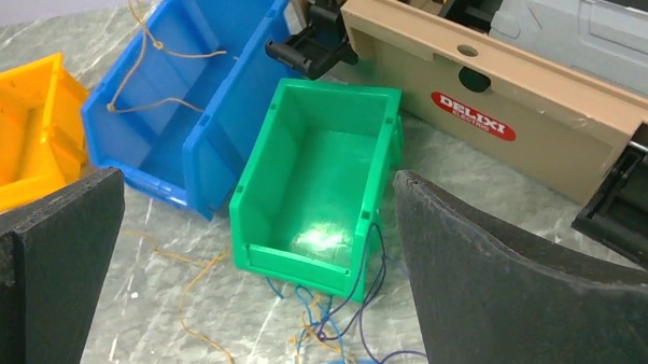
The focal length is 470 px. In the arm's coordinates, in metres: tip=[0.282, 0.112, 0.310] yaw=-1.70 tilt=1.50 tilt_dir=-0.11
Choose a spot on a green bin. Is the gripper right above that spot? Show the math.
Green bin: at (327, 150)
Spot straight below the gripper: (379, 348)
Error right in the picture ≈ -0.029 m
Error up in the picture ≈ 0.194 m
Picture right, in the arm's axes = (cos(yaw), sin(yaw)) = (cos(-1.70), sin(-1.70)) = (-0.129, -0.992)
Picture up, in the arm's axes = (-sin(yaw), cos(yaw)) = (0.992, -0.129)
Move = error right · picture right + error up · picture up = -0.029 · (-0.129, -0.992) + 0.194 · (0.992, -0.129) = (0.196, 0.004) m
Goal = tip + move = (0.282, 0.112) + (0.196, 0.004) = (0.478, 0.116) m
Length of the move = √(0.196² + 0.004²) = 0.196 m
Lined up (within 0.02 m)? 0.196 ≥ 0.02, so no
